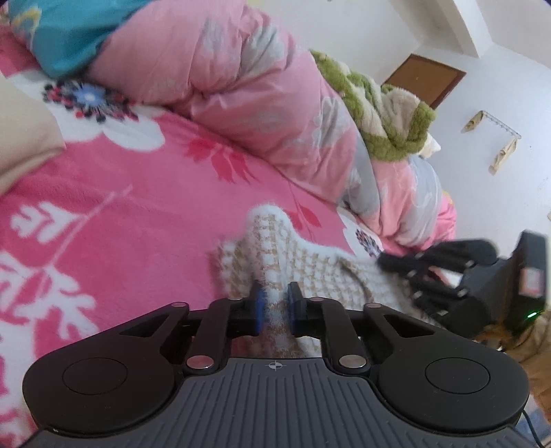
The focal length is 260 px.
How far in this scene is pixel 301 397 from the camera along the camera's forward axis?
4.8 cm

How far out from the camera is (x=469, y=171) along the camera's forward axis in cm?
144.3

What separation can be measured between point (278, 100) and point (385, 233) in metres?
0.49

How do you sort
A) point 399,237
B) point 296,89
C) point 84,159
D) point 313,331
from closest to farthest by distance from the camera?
1. point 313,331
2. point 84,159
3. point 296,89
4. point 399,237

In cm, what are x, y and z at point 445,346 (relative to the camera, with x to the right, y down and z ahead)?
(5.0, 3.5, 5.8)

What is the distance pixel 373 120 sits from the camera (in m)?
0.47

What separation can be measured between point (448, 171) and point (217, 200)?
1.91 m

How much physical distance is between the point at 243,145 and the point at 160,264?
0.987 feet

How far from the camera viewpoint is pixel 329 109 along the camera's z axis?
432 mm

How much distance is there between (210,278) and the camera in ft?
0.57

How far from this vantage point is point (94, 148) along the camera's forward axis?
0.587ft

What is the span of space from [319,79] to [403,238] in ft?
1.81

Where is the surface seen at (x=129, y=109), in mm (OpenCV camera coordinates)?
(-183, -146, 262)

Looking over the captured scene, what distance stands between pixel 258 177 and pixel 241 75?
0.528 feet

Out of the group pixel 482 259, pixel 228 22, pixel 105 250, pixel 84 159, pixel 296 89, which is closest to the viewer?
pixel 105 250

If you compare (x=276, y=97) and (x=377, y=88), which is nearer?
(x=276, y=97)

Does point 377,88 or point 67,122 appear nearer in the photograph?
point 67,122

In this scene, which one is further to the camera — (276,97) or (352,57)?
(352,57)

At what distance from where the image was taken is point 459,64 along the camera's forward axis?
162.4 centimetres

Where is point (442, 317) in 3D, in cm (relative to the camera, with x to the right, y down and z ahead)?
(15.9, 8.6, 19.8)

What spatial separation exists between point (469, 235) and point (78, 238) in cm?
184.7

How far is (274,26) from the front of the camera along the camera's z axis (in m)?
0.33

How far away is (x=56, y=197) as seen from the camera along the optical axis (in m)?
0.12
